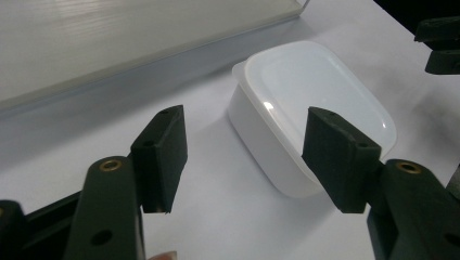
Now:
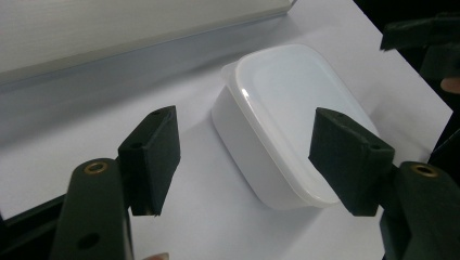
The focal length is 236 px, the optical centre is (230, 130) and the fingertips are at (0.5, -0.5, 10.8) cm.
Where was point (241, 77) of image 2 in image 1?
[251, 75]
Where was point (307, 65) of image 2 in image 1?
[316, 60]
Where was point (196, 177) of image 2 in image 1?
[216, 171]
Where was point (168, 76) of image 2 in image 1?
[188, 80]
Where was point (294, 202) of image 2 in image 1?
[311, 188]
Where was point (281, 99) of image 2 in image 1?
[291, 93]
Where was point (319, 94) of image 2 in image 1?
[329, 87]
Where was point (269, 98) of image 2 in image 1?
[279, 92]
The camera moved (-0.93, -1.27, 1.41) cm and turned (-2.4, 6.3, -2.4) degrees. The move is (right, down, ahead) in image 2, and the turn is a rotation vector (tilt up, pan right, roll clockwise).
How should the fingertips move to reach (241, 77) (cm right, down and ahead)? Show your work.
Same point in image 1: (251, 75)
Lens distortion: small
Corrected for the turn = (251, 75) rotated by (2.4, -6.3, 2.4) degrees = (228, 65)
Shift in x = 228 − 241 = -13 px
Pixels from centre = 228 − 230 = -2 px
Depth = (focal length × move right − pixels from centre × move ahead) ÷ shift = (236 × (-0.93) − (-2) × 1.41) ÷ (-13) = (-219.48 − (-2.82)) ÷ (-13) = -216.66 ÷ (-13) = 16.7 cm
Right of the camera = (x − centre x) × depth ÷ focal length = (241 − 230) × 16.7 ÷ 236 = 0.8 cm
Down from the camera = (y − centre y) × depth ÷ focal length = (77 − 130) × 16.7 ÷ 236 = -3.8 cm
Offset = (right, down, depth) − fingertips = (0.8, -3.8, 16.7) − (0.5, -0.5, 10.8) = (0.3, -3.3, 5.9) cm
If I closed now, would that point be between the fingertips? no
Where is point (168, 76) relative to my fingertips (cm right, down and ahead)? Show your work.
Same point in image 1: (188, 80)
Lens distortion: small
Corrected for the turn = (188, 80) rotated by (2.4, -6.3, 2.4) degrees = (162, 66)
Shift in y = 66 − 76 = -10 px
Pixels from centre = 66 − 130 = -64 px
Depth = (focal length × move down − pixels from centre × move ahead) ÷ shift = (236 × (-1.27) − (-64) × 1.41) ÷ (-10) = (-299.72 − (-90.24)) ÷ (-10) = -209.48 ÷ (-10) = 20.9 cm
Right of the camera = (x − centre x) × depth ÷ focal length = (168 − 230) × 20.9 ÷ 236 = -5.5 cm
Down from the camera = (y − centre y) × depth ÷ focal length = (76 − 130) × 20.9 ÷ 236 = -4.8 cm
Offset = (right, down, depth) − fingertips = (-5.5, -4.8, 20.9) − (0.5, -0.5, 10.8) = (-6.0, -4.3, 10.1) cm
If I closed now, would that point be between the fingertips? no
